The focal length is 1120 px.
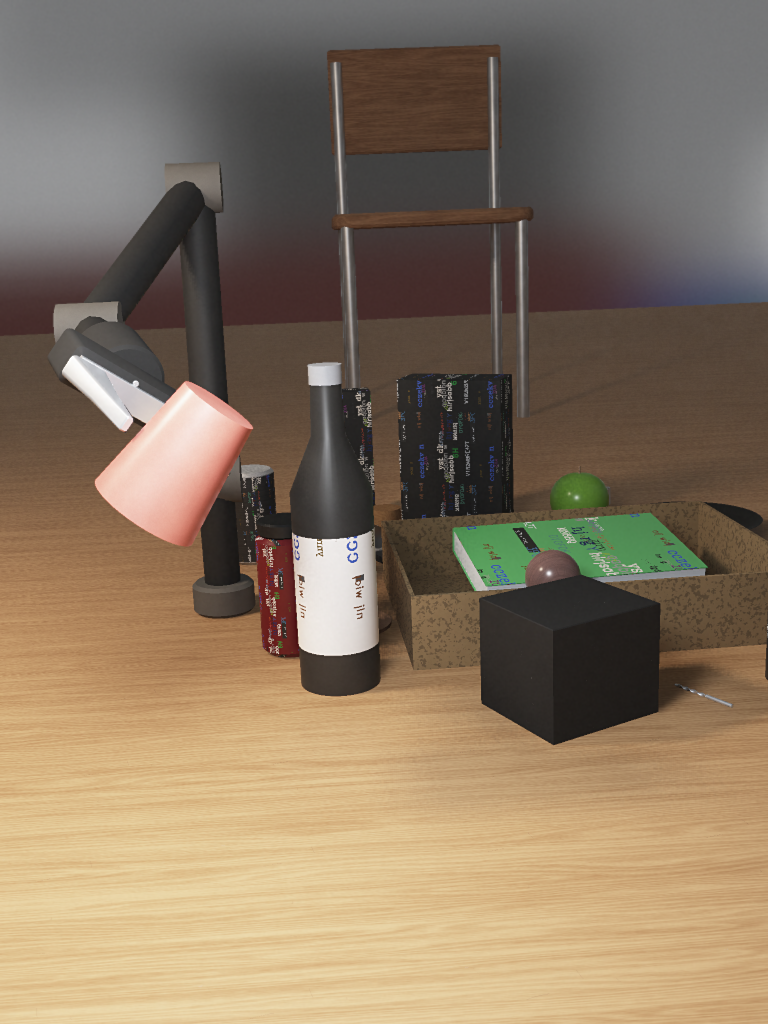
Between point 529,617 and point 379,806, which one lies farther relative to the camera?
point 529,617

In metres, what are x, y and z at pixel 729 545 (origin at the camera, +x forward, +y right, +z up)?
(1.299, 0.401, -0.039)

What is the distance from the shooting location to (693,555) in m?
1.213

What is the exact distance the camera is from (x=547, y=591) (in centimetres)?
98.6

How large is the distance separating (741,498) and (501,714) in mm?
878

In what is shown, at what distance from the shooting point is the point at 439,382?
4.909 ft

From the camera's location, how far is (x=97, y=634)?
48.09 inches

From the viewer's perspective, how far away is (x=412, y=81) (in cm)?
271.4

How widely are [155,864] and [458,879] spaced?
0.207 metres

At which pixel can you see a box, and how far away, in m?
(455, 444), 1.509 m

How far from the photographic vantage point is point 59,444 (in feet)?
7.957

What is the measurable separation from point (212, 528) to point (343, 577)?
288 millimetres

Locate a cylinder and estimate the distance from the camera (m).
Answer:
[386, 513], 1.606 m

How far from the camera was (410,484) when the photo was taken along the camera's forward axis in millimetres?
1546

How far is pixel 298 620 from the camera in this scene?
3.410 feet

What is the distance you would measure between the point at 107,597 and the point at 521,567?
0.507m

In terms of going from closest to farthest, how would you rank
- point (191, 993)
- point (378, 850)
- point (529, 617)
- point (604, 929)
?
point (191, 993)
point (604, 929)
point (378, 850)
point (529, 617)

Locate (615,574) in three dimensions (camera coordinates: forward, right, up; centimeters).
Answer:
(117.1, 24.2, -6.5)

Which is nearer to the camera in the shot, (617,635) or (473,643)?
(617,635)
